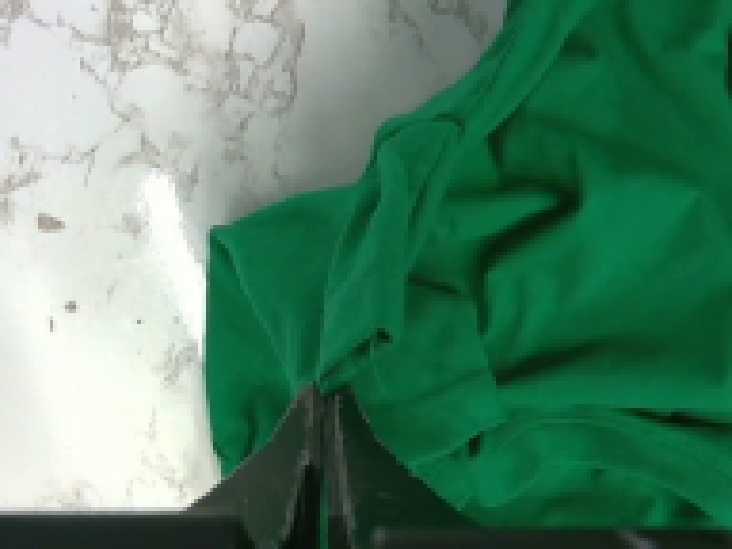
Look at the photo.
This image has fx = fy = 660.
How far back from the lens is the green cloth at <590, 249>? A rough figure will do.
25 cm
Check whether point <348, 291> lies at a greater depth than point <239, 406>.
No
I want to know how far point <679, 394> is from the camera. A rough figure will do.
25 cm
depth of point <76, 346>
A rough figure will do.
26 cm
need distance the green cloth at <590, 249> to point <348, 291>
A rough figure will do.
12 cm
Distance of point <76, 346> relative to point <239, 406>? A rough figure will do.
7 cm
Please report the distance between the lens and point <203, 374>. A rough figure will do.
27 cm
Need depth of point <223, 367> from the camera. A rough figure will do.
26 cm
